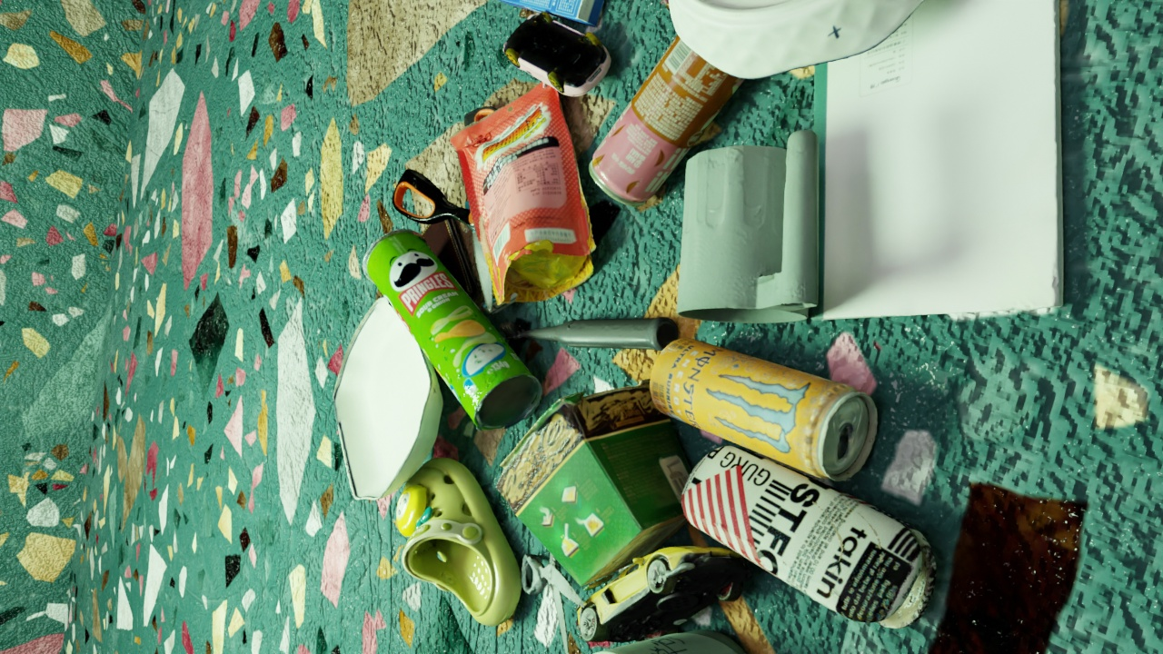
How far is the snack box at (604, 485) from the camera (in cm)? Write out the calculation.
Edges: (525, 526), (675, 427)
Physical size: about 13.2 cm
Apparent size = sqrt((675 - 525)^2 + (526 - 427)^2) = 180 px
Focal length: about 830 px
Distance = focal length * physical size / apparent size = 830 * 13.2 / 180 = 60.9 cm
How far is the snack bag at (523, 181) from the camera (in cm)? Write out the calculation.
Edges: (501, 107), (547, 299)
Physical size: about 17.9 cm
Apparent size = sqrt((547 - 501)^2 + (299 - 107)^2) = 197 px
Distance = focal length * physical size / apparent size = 830 * 17.9 / 197 = 75.4 cm
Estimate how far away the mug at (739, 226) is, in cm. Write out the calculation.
Edges: (748, 145), (748, 323)
Physical size: about 11.2 cm
Apparent size = 323 - 145 = 178 px
Distance = focal length * physical size / apparent size = 830 * 11.2 / 178 = 52.2 cm
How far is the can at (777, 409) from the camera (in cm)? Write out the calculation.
Edges: (652, 371), (873, 445)
Physical size: about 15.2 cm
Apparent size = sqrt((873 - 652)^2 + (445 - 371)^2) = 233 px
Distance = focal length * physical size / apparent size = 830 * 15.2 / 233 = 54.1 cm
